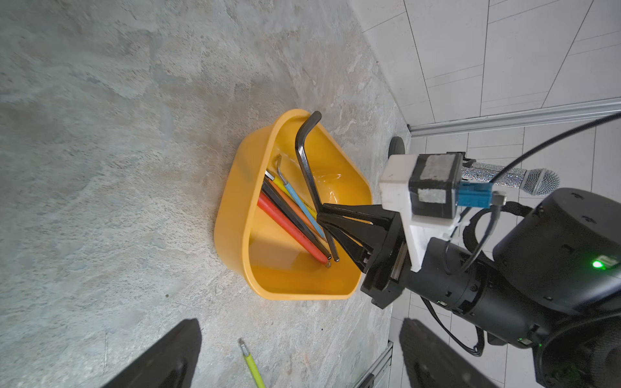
Operator: How far are the fingers' ends from the shallow yellow-orange plastic storage box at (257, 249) in centimetres?
Robot: 16.0 cm
